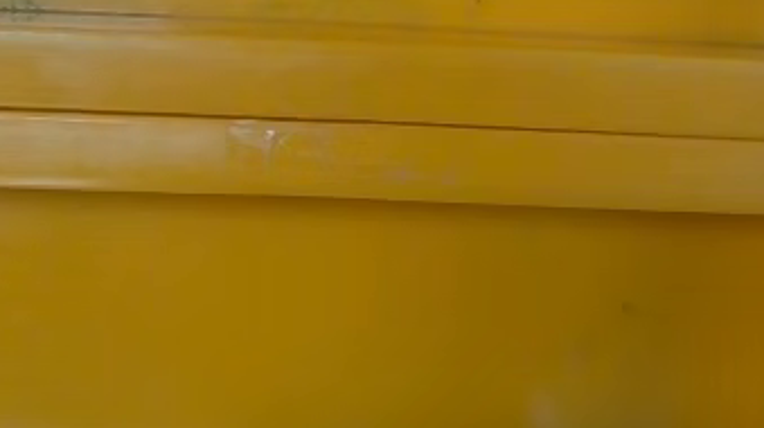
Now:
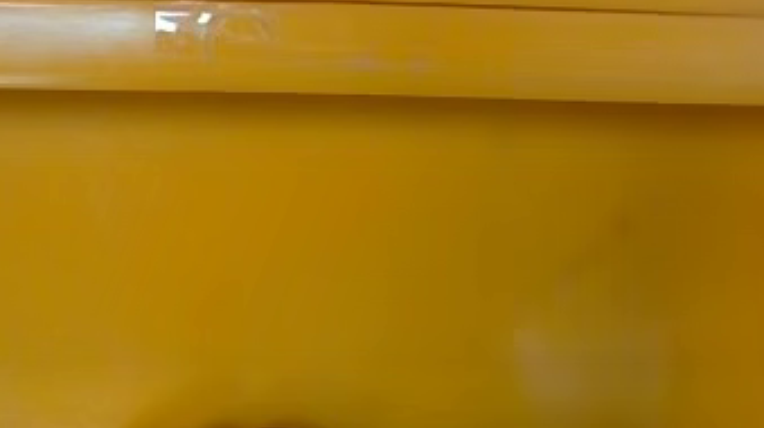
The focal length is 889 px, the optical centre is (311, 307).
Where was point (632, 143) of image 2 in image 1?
[638, 235]
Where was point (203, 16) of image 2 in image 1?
[267, 134]
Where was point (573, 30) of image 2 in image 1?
[583, 149]
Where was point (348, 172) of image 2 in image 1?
[380, 257]
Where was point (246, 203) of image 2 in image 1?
[288, 283]
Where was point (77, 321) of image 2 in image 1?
[131, 386]
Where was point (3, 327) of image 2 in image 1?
[64, 390]
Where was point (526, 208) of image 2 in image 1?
[541, 292]
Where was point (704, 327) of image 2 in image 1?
[706, 403]
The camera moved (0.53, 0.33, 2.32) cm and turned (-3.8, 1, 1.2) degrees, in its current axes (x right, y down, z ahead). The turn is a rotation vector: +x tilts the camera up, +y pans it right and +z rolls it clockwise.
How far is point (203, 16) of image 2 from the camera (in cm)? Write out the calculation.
Match in image 1: (267, 134)
Lens distortion: small
With the camera's turn undone = (267, 134) rotated by (3.8, -1, -1.2) degrees = (246, 73)
Parallax in y = 73 - 16 = 57 px
Pixels from centre = 73 - 307 = -234 px
Depth = (focal length · move down - pixels from centre · move ahead) / parallax = (889 · 0.33 - (-234) · 2.32) / 57 = (293.37 - (-542.88)) / 57 = 836.25 / 57 = 14.7 cm
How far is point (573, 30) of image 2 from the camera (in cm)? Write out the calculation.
Match in image 1: (583, 149)
Lens distortion: small
With the camera's turn undone = (583, 149) rotated by (3.8, -1, -1.2) degrees = (566, 83)
Parallax in y = 83 - 30 = 53 px
Pixels from centre = 83 - 307 = -224 px
Depth = (focal length · move down - pixels from centre · move ahead) / parallax = (889 · 0.33 - (-224) · 2.32) / 53 = (293.37 - (-519.68)) / 53 = 813.05 / 53 = 15.3 cm
